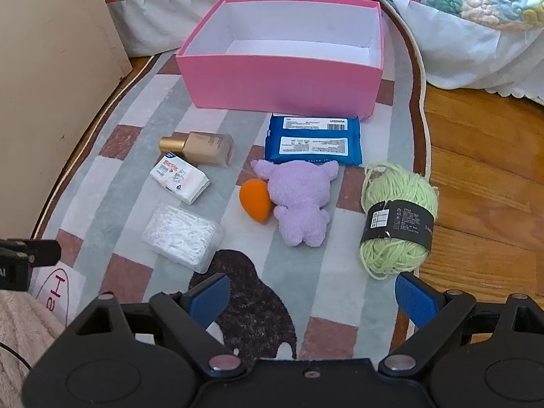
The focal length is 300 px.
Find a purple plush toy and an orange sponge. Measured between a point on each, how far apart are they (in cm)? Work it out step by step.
Purple plush toy: pixel (299, 187), depth ~ 31.4 cm
Orange sponge: pixel (254, 195), depth ~ 31.9 cm
Offset across the image ~ 4.9 cm
Depth offset = 31.9 - 31.4 = 0.5 cm
Total distance = sqrt(offset across the image**2 + depth offset**2) = sqrt(4.9**2 + 0.5**2) = 4.9 cm
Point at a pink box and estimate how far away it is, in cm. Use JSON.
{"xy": [305, 32], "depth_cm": 46.8}
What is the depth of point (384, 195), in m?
0.292
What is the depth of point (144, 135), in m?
0.395
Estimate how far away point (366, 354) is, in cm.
27.8
